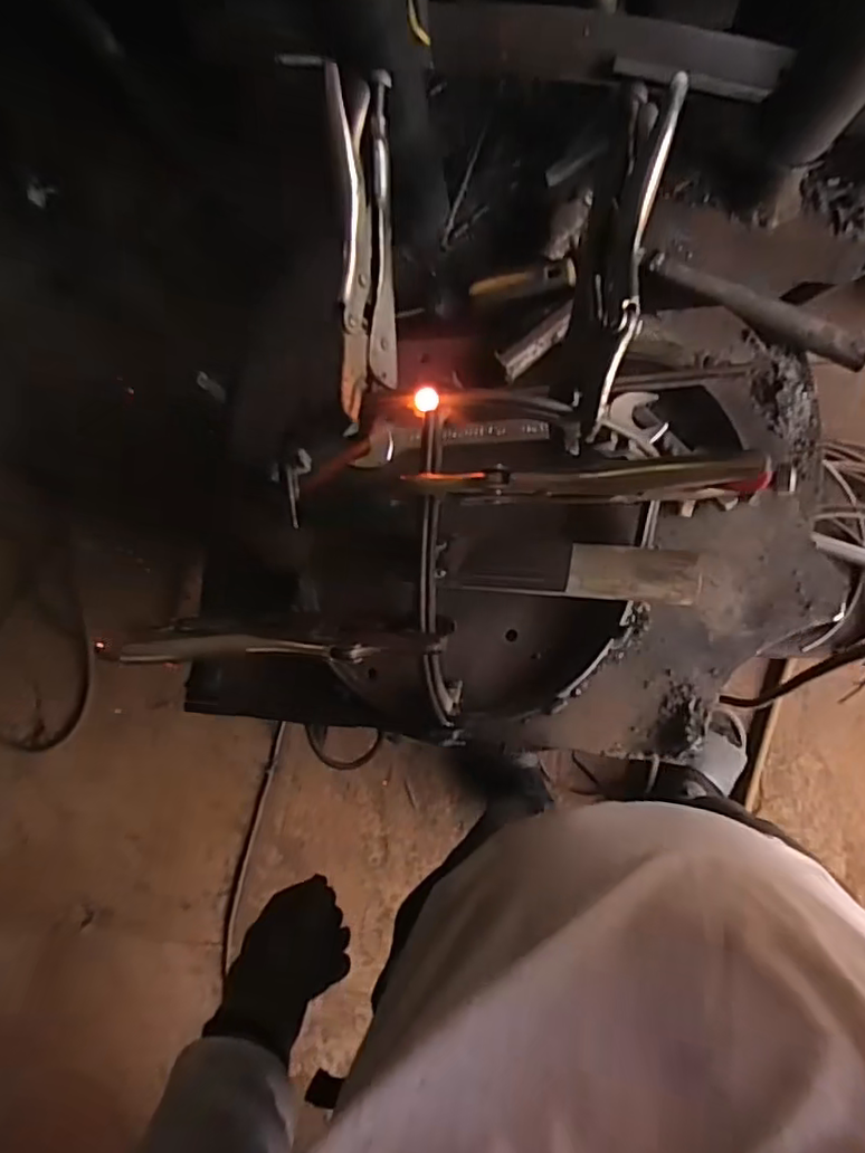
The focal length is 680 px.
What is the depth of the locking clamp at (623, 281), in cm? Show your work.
Opposite edges: (669, 83), (592, 442)
True size ≈ 20.5 cm
Size in pixels = √((669 - 592)² + (442 - 83)²) = 367 px
Distance = focal length × true size / size in pixels = 680 × 20.5 / 367 = 38.0 cm
